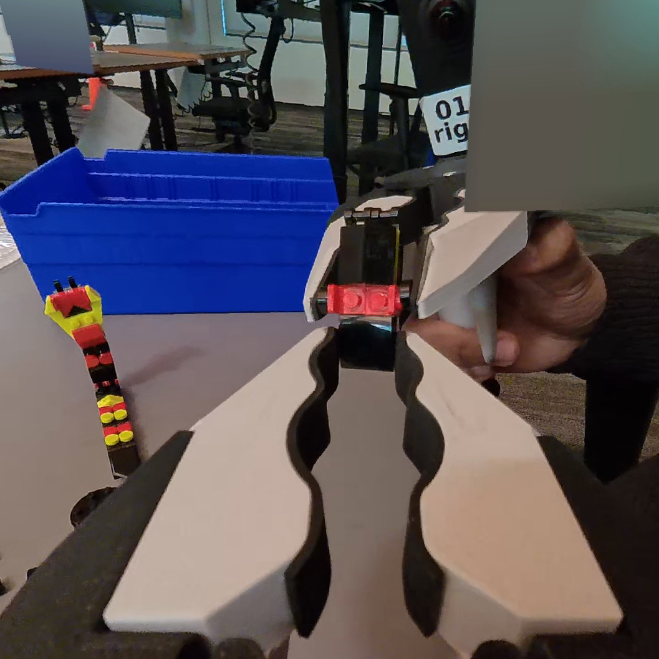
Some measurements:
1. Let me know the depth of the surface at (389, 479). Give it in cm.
approx. 30.4cm
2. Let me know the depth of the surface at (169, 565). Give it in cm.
approx. 6.9cm
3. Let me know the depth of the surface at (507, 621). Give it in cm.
approx. 5.9cm
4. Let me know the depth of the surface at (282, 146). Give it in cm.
approx. 460.5cm
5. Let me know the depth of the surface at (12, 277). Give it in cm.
approx. 54.7cm
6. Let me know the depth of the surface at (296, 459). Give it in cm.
approx. 8.8cm
